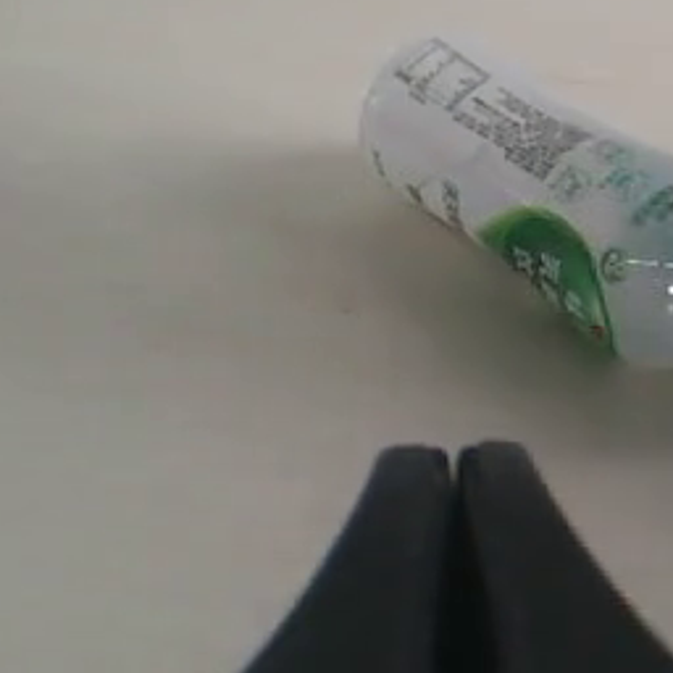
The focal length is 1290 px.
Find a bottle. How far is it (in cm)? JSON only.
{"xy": [642, 251], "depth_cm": 35.6}
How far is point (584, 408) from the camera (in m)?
0.404
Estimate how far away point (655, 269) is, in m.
0.355
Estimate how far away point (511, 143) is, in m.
0.402
